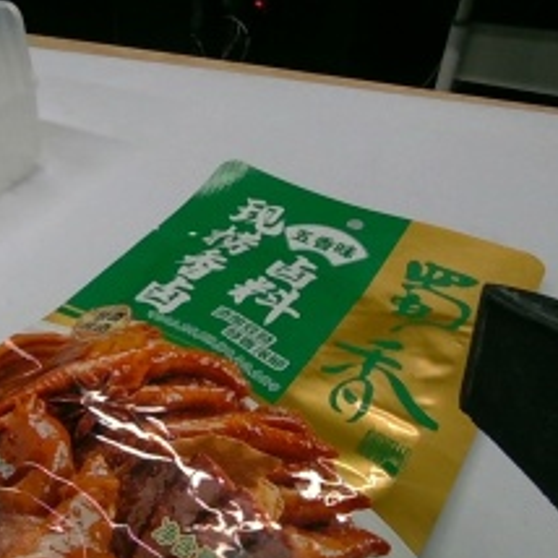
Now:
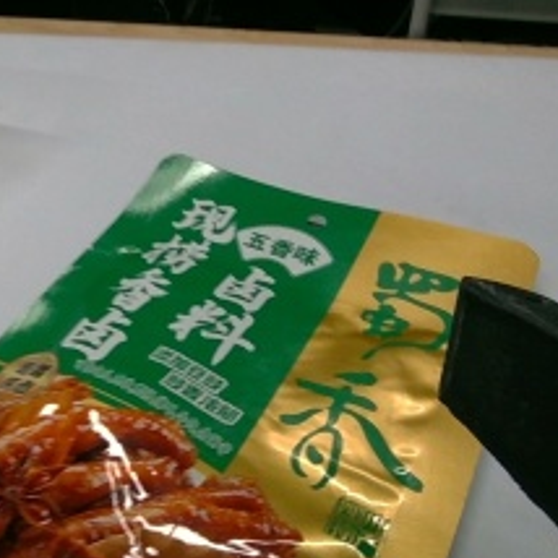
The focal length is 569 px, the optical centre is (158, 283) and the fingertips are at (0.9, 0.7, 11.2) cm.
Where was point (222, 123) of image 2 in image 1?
[269, 141]
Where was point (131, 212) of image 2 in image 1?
[192, 204]
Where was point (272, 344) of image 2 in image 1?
[315, 314]
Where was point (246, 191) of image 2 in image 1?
[294, 196]
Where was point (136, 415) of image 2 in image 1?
[201, 354]
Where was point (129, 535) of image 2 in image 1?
[196, 439]
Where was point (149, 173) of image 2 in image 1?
[209, 175]
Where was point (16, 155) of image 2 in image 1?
[84, 152]
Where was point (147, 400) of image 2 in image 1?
[209, 344]
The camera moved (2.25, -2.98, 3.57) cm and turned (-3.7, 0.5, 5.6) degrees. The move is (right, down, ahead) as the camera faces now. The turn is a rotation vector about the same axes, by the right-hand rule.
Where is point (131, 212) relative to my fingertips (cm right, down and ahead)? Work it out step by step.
Same point in image 1: (192, 204)
Lens distortion: small
Without the rotation = (192, 204) rotated by (3.7, -0.5, -5.6) degrees = (178, 164)
Parallax in y = 164 - 212 = -48 px
Pixels from centre = 164 - 283 = -119 px
Depth = (focal length · move down - pixels from centre · move ahead) / parallax = (569 · (-2.98) - (-119) · 3.57) / (-48) = (-1695.62 - (-424.83)) / (-48) = -1270.79 / (-48) = 26.5 cm
Right of the camera = (x - centre x) · depth / focal length = (131 - 158) · 26.5 / 569 = -1.3 cm
Down from the camera = (y - centre y) · depth / focal length = (212 - 283) · 26.5 / 569 = -3.3 cm
Offset = (right, down, depth) - fingertips = (-1.3, -3.3, 26.5) - (0.9, 0.7, 11.2) = (-2.2, -4.0, 15.3) cm
Between the fingers? no
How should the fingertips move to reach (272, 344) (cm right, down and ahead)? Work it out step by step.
Same point in image 1: (315, 314)
Lens distortion: small
Without the rotation = (315, 314) rotated by (3.7, -0.5, -5.6) degrees = (310, 262)
Parallax in y = 262 - 344 = -82 px
Pixels from centre = 262 - 283 = -21 px
Depth = (focal length · move down - pixels from centre · move ahead) / parallax = (569 · (-2.98) - (-21) · 3.57) / (-82) = (-1695.62 - (-74.97)) / (-82) = -1620.65 / (-82) = 19.8 cm
Right of the camera = (x - centre x) · depth / focal length = (272 - 158) · 19.8 / 569 = 4.0 cm
Down from the camera = (y - centre y) · depth / focal length = (344 - 283) · 19.8 / 569 = 2.1 cm
Offset = (right, down, depth) - fingertips = (4.0, 2.1, 19.8) - (0.9, 0.7, 11.2) = (3.1, 1.4, 8.6) cm
Between the fingers? no
